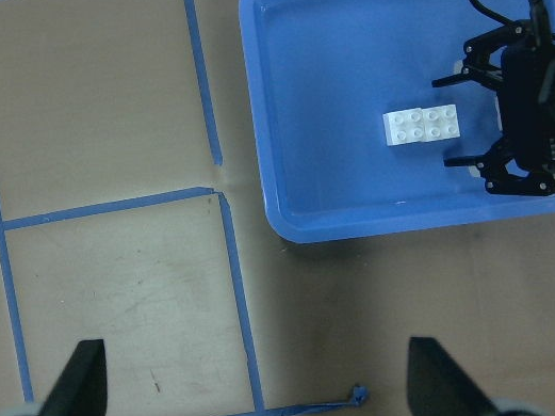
To grab the blue tray at pixel (349,36), do I steer left or right?
1: left
2: right
2
in the cam frame, jaws up or down toward the blue tray at pixel (349,36)
1: up
2: down
1
How far in the gripper's pointing direction does the blue tray at pixel (349,36) lie beyond the fingertips?
1: 21 centimetres
2: 13 centimetres
3: 36 centimetres
4: 61 centimetres
3
